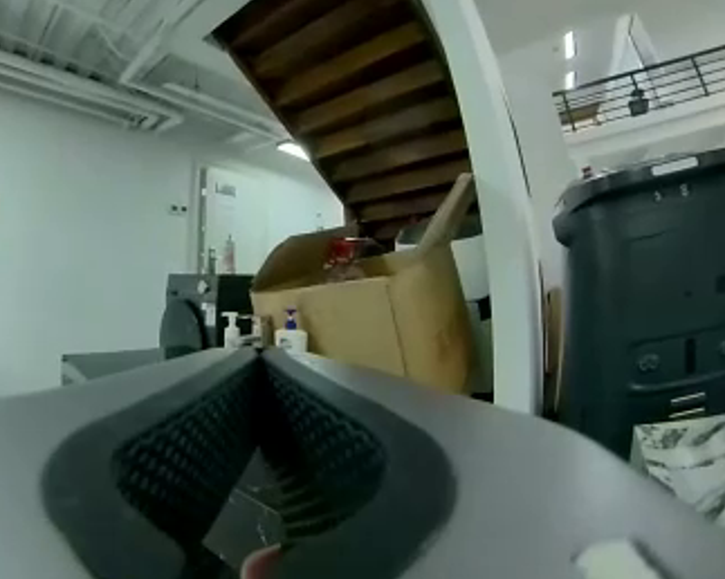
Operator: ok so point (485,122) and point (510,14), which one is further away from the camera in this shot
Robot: point (510,14)
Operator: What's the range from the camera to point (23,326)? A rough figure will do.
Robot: 1.7 meters
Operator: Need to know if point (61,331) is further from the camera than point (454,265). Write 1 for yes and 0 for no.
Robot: 1
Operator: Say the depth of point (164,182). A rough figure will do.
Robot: 2.7 meters
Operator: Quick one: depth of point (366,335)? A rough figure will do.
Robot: 0.9 meters
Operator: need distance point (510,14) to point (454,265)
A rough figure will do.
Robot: 4.8 meters
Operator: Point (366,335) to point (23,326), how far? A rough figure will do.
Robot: 2.5 meters
